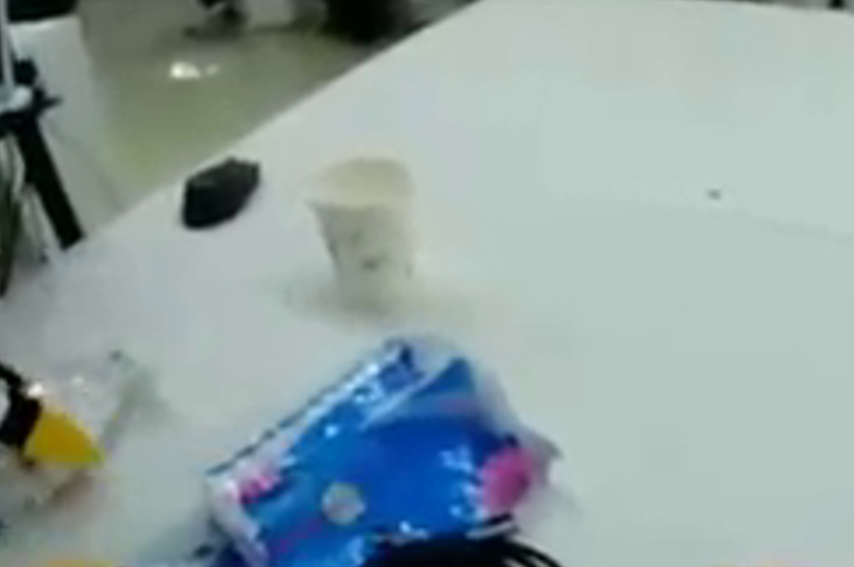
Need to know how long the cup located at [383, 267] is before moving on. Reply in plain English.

It measures roughly 10.2 centimetres.

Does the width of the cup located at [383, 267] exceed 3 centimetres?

yes

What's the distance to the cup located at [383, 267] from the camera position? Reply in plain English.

It's about 47.6 centimetres away.

